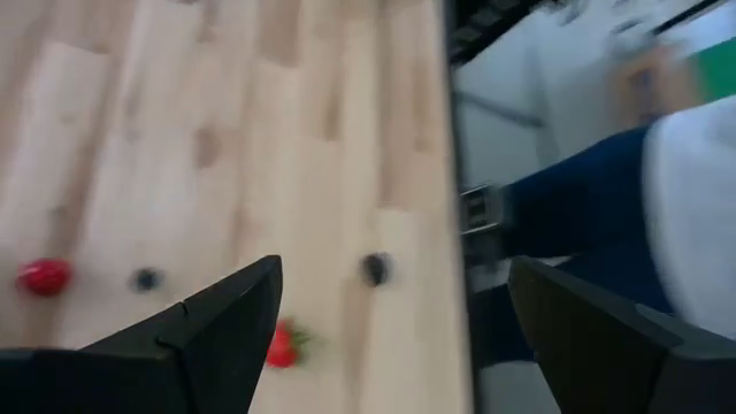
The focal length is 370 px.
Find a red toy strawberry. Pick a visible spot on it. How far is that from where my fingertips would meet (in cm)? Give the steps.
Where the fingertips would meet: pixel (404, 275), depth ≈ 11.0 cm
Red toy strawberry: pixel (44, 276), depth ≈ 20.4 cm
Forward = object depth − fingertip depth = 20.4 − 11.0 = 9.4 cm
Right of the fingertips ≈ -19.0 cm
Down from the fingertips ≈ 1.8 cm
Distance = √(forward² + right² + down²) = √(9.4² + (-19.0)² + 1.8²) = 21.3 cm
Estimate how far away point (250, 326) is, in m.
0.082
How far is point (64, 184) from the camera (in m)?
0.234
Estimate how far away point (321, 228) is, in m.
0.317
